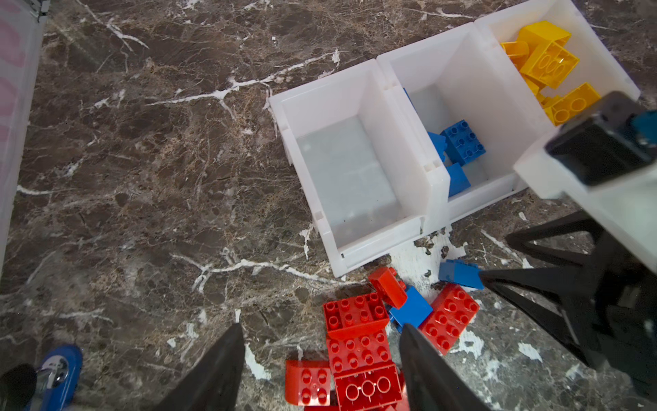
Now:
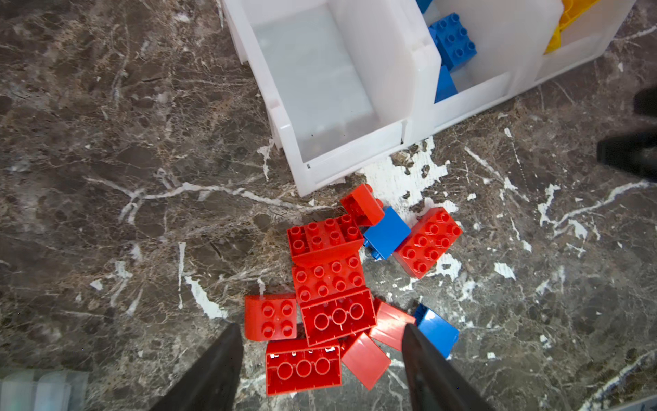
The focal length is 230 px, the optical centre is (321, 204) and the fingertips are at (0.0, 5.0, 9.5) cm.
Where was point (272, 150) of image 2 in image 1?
[311, 233]
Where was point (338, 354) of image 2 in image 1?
out of view
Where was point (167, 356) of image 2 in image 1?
out of view
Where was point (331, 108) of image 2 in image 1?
[359, 197]
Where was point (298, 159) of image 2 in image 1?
[334, 250]
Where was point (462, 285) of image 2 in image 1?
[486, 364]
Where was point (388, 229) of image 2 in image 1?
[411, 310]
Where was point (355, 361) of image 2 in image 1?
out of view
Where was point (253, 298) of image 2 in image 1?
[293, 365]
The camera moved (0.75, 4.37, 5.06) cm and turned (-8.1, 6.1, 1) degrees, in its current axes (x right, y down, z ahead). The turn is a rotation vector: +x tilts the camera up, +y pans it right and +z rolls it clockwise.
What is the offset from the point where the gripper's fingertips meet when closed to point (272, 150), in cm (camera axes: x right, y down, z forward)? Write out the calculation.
In image 1: (311, 233)
Lens distortion: small, but non-square pixels can throw off triangulation
Estimated depth ≈ 22.9 cm
Right of the camera ≈ -4.9 cm
Down from the camera ≈ -5.0 cm
From the fingertips = (right, down, depth) − fingertips = (-4.9, -5.0, 22.9) − (0.0, 5.0, 9.5) = (-4.9, -10.0, 13.4) cm
Between the fingers? no
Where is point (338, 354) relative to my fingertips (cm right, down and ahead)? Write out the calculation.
In image 1: out of view, so can't triangulate
Estimated depth ≈ 19.7 cm
Right of the camera ≈ 1.5 cm
Down from the camera ≈ 12.0 cm
From the fingertips = (right, down, depth) − fingertips = (1.5, 12.0, 19.7) − (0.0, 5.0, 9.5) = (1.5, 7.0, 10.2) cm
Between the fingers? no
